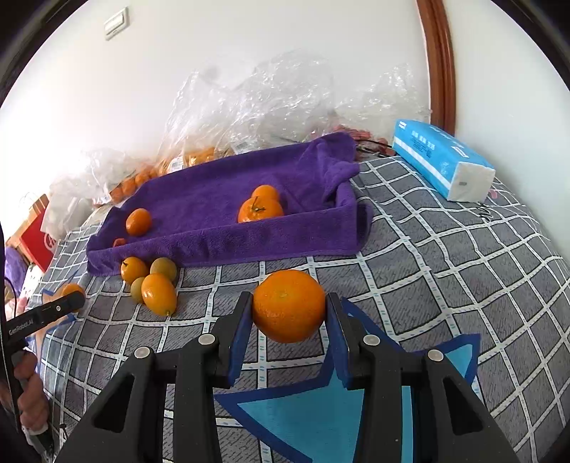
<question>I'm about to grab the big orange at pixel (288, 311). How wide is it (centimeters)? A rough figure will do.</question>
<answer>Around 4 centimeters.</answer>
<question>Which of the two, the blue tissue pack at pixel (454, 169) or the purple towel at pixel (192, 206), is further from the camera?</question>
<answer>The purple towel.</answer>
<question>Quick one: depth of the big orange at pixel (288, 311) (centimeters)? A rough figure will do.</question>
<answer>Around 10 centimeters.</answer>
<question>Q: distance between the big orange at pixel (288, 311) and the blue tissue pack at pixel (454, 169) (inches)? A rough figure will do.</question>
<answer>Around 9 inches.</answer>
